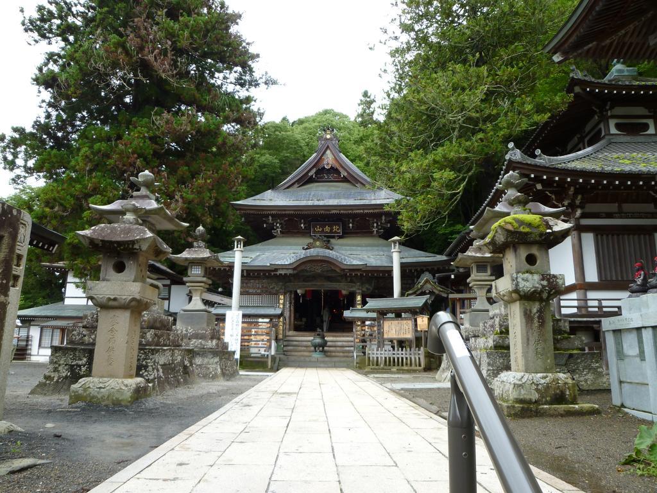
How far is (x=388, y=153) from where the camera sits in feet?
56.3

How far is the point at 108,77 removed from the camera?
17281mm

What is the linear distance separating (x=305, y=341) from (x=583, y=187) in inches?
460

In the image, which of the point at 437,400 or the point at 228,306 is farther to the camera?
the point at 228,306

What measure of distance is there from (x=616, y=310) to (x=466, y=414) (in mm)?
11185

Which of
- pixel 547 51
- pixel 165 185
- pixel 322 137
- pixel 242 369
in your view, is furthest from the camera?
pixel 322 137

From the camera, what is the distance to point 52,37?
17.7 metres

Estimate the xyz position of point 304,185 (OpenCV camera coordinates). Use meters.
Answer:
(-1.34, -3.39, 24.02)

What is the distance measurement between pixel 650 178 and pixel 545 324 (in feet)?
23.7

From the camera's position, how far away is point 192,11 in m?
18.8

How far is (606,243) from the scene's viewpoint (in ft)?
36.6

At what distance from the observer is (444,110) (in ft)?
49.2

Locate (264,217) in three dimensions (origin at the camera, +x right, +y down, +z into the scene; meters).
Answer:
(-3.29, -1.49, 21.92)

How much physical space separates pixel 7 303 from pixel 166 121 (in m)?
15.4

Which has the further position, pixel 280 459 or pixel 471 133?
pixel 471 133

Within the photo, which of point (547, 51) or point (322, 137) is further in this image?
point (322, 137)

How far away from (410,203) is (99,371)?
11.7 metres

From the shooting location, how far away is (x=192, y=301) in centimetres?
1124

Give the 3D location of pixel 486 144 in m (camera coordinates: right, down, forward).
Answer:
(5.58, -3.59, 15.17)

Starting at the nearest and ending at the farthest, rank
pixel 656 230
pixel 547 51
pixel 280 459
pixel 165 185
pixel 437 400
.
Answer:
pixel 280 459 → pixel 547 51 → pixel 437 400 → pixel 656 230 → pixel 165 185

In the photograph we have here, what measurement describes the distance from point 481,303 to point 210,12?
17.1 m

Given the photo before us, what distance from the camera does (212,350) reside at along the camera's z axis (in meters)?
9.89

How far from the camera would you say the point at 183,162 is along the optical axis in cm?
1872
